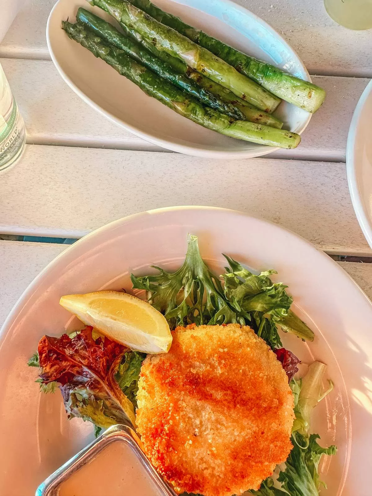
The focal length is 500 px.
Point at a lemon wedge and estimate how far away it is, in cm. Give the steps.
Location: (122, 320)
Opposite edges: (62, 296), (170, 339)
Apparent size = √((170 − 62)² + (339 − 296)²) = 116 px
Physical size ≈ 7.1 cm
Distance from the camera = focal length × physical size / apparent size = 500 × 7.1 / 116 = 30.6 cm
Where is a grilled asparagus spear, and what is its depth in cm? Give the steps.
Location: (177, 95)
Opposite edges: (62, 25), (294, 146)
Apparent size = √((294 − 62)² + (146 − 25)²) = 262 px
Physical size ≈ 16.3 cm
Distance from the camera = focal length × physical size / apparent size = 500 × 16.3 / 262 = 31.1 cm
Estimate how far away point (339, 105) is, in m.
0.33
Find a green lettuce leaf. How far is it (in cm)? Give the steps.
Location: (188, 293)
Opposite edges: (131, 274), (244, 321)
Apparent size = √((244 − 131)² + (321 − 274)²) = 122 px
Physical size ≈ 7.8 cm
Distance from the camera = focal length × physical size / apparent size = 500 × 7.8 / 122 = 32.0 cm
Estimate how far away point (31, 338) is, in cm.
31.1
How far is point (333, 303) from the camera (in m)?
0.32
